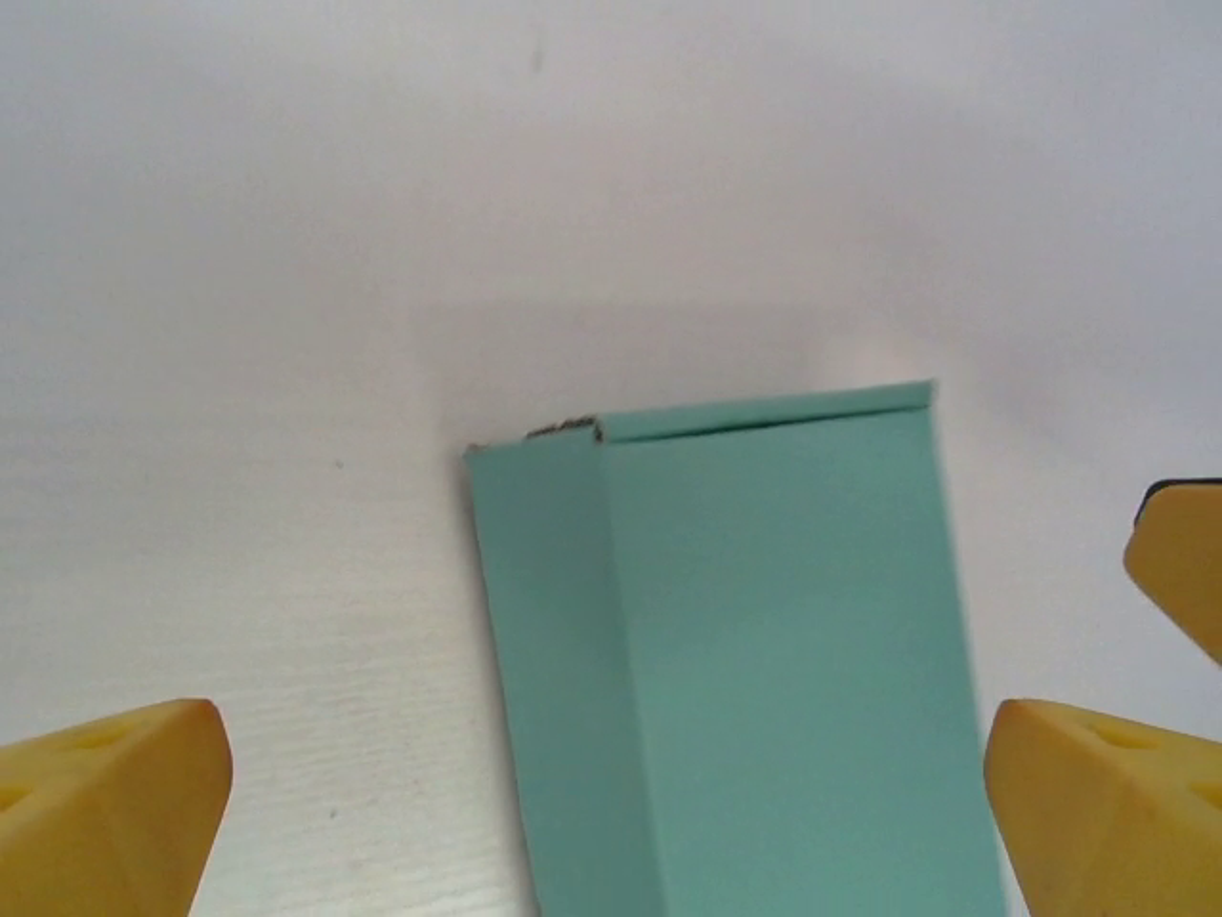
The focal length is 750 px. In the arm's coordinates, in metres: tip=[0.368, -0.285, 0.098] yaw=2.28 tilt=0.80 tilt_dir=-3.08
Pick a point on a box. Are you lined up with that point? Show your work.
Box: at (764, 652)
Where the gripper would land if lowered straight down: (420, 666)
Offset right in the picture ≈ 0.058 m
Offset up in the picture ≈ 0.004 m
Picture right, in the arm's axes = (cos(yaw), sin(yaw)) = (cos(2.28), sin(2.28)) = (-0.651, 0.759)
Picture up, in the arm's axes = (-sin(yaw), cos(yaw)) = (-0.759, -0.651)
Move = offset right * picture right + offset up * picture up = 0.058 * (-0.651, 0.759) + 0.004 * (-0.759, -0.651) = (-0.041, 0.041) m
Target = tip + move = (0.368, -0.285) + (-0.041, 0.041) = (0.327, -0.244) m
Length of the move = sqrt((-0.041)^2 + 0.041^2) = 0.058 m
Lined up (within 0.02 m)? 0.058 >= 0.02, so no
